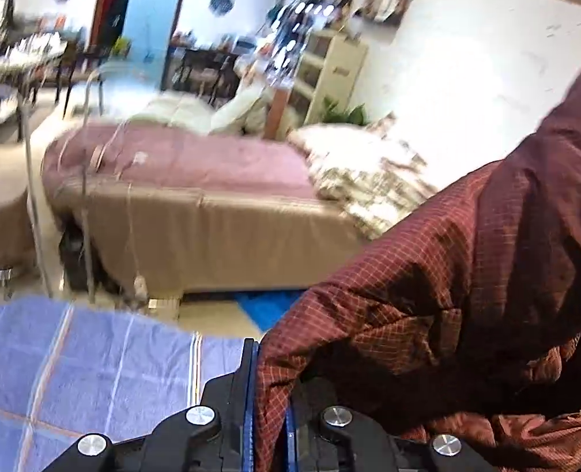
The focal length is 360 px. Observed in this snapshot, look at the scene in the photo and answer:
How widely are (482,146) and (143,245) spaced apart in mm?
1590

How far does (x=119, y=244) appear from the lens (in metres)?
1.342

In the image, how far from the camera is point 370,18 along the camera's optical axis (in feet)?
7.895

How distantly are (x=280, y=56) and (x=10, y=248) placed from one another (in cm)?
332.2

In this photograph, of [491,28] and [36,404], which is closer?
[36,404]

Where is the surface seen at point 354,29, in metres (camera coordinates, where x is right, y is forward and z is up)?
(0.568, 2.639, 1.770)

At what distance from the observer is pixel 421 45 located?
1898 millimetres

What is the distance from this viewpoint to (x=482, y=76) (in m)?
1.465

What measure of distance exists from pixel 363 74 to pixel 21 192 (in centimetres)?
240.2

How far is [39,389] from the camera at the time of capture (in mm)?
541

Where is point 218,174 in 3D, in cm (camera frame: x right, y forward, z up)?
(-28.2, 136.1, 24.4)

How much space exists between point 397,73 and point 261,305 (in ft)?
5.627

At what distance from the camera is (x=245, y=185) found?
1.372m

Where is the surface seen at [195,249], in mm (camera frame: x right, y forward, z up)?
(-396, 1447, -56)

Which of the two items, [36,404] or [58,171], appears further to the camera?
[58,171]

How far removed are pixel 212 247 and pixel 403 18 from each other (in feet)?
6.714

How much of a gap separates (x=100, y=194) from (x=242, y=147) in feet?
2.403

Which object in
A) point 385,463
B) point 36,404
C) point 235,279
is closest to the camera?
point 385,463

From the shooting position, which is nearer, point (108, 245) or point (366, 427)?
point (366, 427)

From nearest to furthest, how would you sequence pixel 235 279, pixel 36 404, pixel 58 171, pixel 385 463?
pixel 385 463 < pixel 36 404 < pixel 58 171 < pixel 235 279

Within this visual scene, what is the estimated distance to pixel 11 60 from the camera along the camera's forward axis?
7.053ft

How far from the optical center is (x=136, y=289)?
1514 mm

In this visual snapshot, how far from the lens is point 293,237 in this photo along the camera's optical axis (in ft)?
5.033
